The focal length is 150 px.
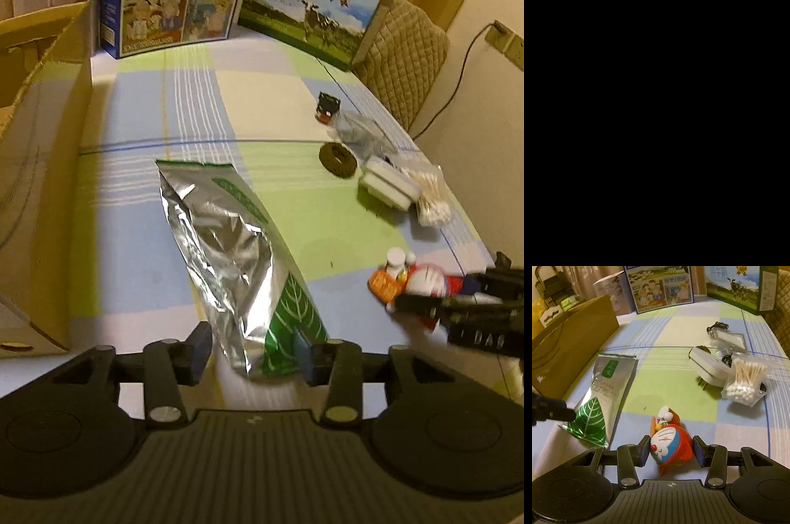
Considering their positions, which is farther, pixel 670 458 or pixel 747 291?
pixel 747 291

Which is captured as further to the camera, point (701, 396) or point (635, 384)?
point (635, 384)

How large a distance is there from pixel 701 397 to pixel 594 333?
0.33 meters

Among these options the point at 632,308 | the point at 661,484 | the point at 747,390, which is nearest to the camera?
the point at 661,484

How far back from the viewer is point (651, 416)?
0.21 metres

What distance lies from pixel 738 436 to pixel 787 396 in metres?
0.12

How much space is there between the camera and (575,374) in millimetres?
315

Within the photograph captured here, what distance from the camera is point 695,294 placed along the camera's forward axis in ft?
1.80

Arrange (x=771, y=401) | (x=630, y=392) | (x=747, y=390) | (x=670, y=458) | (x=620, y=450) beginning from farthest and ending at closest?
(x=630, y=392) → (x=771, y=401) → (x=747, y=390) → (x=670, y=458) → (x=620, y=450)

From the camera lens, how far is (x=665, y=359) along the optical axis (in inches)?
11.20

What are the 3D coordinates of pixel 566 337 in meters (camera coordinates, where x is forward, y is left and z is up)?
(0.267, 0.214, 0.131)

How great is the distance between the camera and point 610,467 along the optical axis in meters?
0.16

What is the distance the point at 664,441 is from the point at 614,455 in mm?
43

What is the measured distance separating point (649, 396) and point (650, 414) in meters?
0.03

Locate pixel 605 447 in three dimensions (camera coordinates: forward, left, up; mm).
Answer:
(185, 76, -70)

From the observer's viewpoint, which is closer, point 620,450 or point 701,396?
point 620,450

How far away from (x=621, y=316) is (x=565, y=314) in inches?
9.01

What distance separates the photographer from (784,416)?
15.6 cm

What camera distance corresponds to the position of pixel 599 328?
1.199 feet

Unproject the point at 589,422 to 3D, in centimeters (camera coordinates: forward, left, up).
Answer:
(18.6, 10.0, -3.6)

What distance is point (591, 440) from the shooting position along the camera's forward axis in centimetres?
18.3

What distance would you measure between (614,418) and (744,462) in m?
0.18

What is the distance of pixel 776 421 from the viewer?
0.510ft
